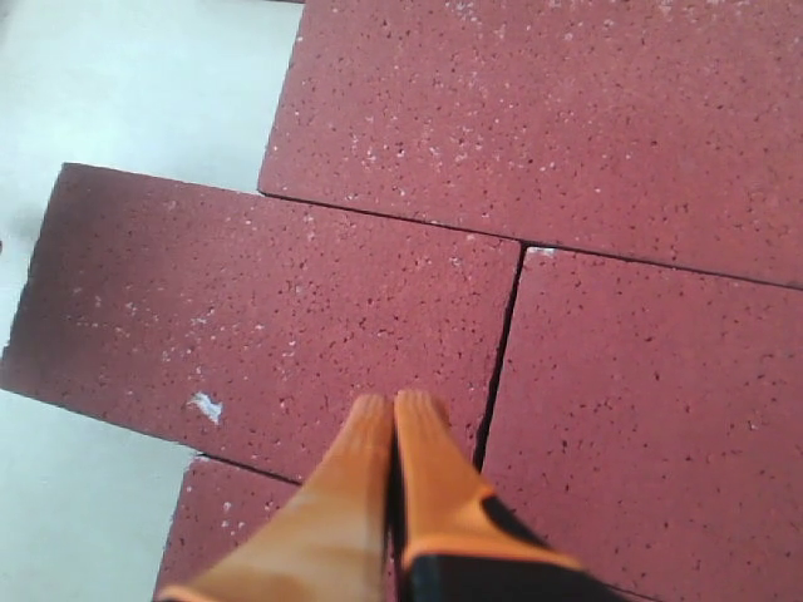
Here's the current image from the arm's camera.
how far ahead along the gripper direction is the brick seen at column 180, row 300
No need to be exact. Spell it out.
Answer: seven inches
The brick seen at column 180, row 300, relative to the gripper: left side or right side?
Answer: left
